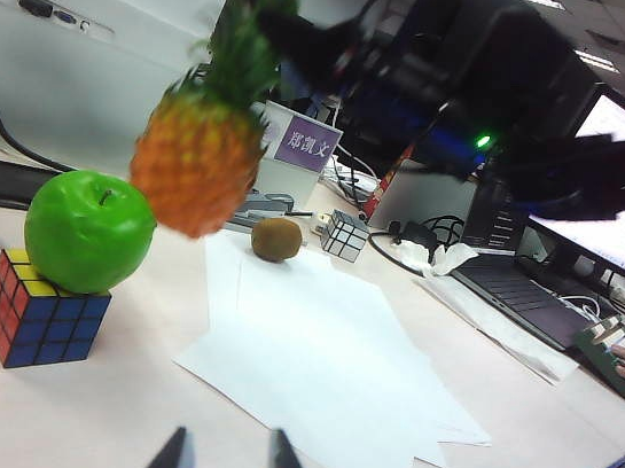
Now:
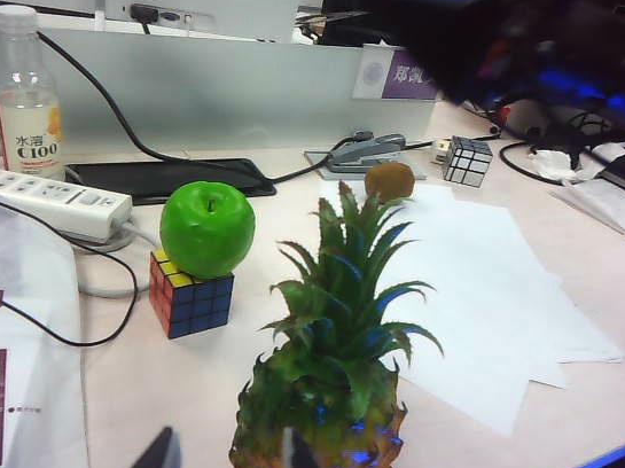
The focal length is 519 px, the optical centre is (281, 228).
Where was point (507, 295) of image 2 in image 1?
[386, 367]
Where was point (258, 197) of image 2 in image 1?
hidden
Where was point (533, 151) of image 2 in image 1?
[396, 242]
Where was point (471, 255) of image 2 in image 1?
[351, 323]
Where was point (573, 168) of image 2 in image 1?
[430, 262]
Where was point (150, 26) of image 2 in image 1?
[40, 18]
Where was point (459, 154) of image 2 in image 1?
[340, 226]
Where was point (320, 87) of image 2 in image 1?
hidden
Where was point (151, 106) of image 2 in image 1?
[25, 100]
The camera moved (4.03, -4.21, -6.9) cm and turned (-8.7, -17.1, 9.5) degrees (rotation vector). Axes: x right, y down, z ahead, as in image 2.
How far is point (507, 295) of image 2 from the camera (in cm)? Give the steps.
Same point in image 1: (386, 367)
Lens distortion: small
Corrected for the turn = (386, 367) rotated by (8.7, 17.1, -9.5) degrees = (575, 262)
Disparity in x = 575 − 507 = 68 px
Pixels from centre = 575 − 281 = 294 px
Depth = (focal length × move right − pixels from centre × move ahead) ÷ disparity = (519 × 4.03 − 294 × (-6.9)) ÷ 68 = (2091.57 − (-2028.6)) ÷ 68 = 4120.17 ÷ 68 = 60.6 cm
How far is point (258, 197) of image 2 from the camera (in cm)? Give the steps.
Same point in image 1: hidden, so can't triangulate
Depth ≈ 69.8 cm
